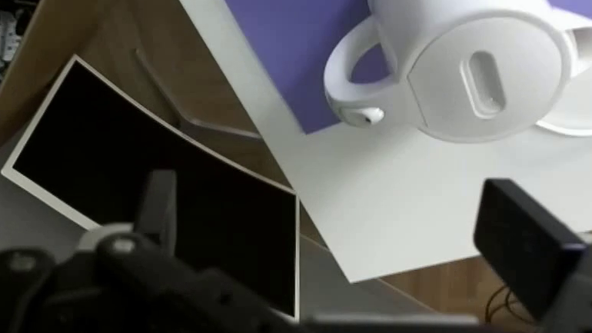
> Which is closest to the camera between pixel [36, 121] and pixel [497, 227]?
pixel [497, 227]
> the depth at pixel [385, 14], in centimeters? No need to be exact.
48 cm
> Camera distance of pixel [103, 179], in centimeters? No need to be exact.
118 cm
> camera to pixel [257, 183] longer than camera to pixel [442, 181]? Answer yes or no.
yes
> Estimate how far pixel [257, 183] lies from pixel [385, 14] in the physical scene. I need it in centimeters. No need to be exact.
111 cm
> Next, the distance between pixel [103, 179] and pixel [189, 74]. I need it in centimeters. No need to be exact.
42 cm
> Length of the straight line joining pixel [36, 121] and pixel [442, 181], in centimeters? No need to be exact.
81 cm
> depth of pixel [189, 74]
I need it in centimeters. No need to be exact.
147 cm
